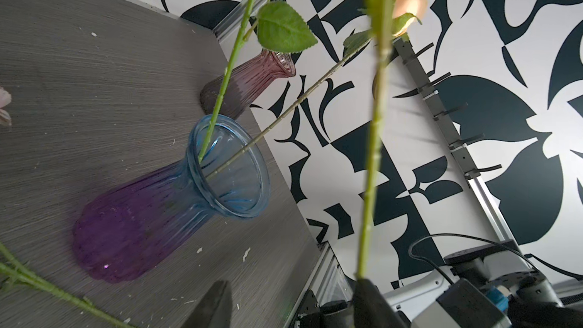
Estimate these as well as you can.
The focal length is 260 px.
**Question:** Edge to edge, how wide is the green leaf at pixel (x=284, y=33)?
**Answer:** ~34 mm.

